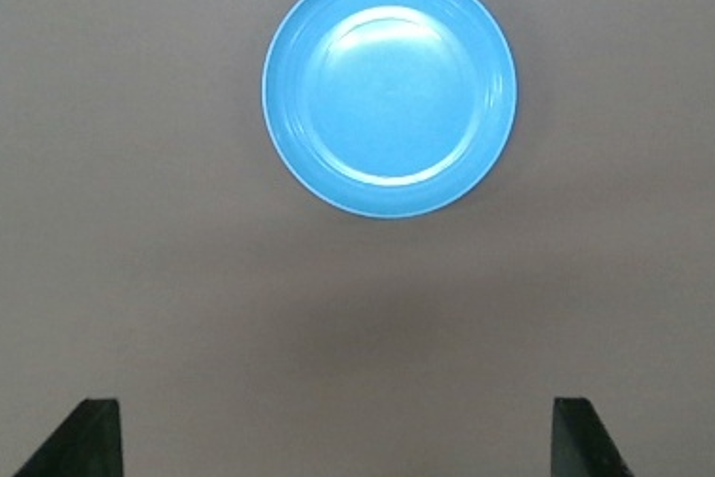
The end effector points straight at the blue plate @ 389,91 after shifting 1.3 cm right and 6.2 cm up.
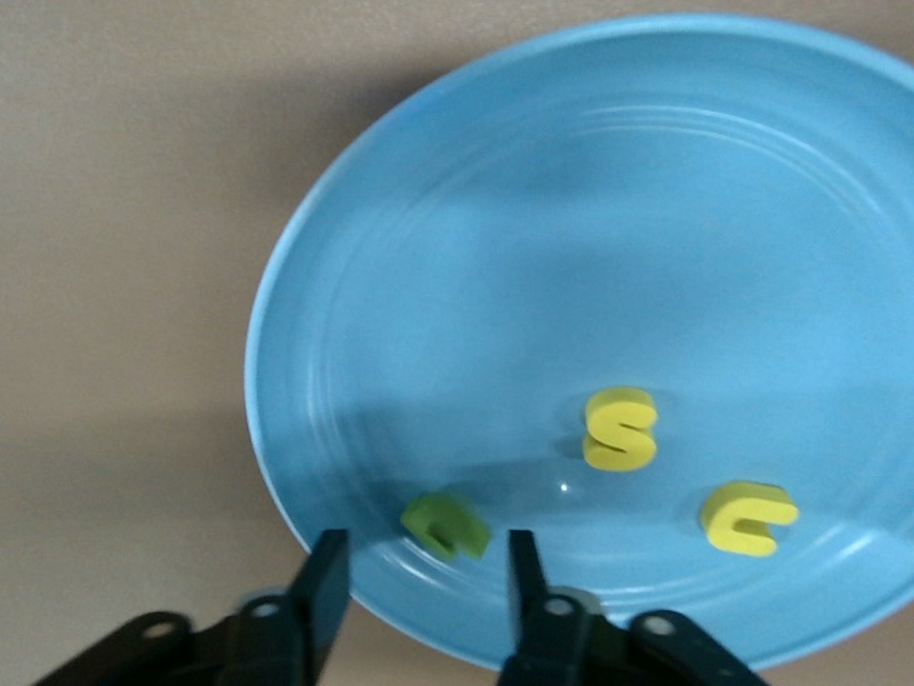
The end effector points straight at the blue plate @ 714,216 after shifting 6.9 cm right and 9.6 cm up.
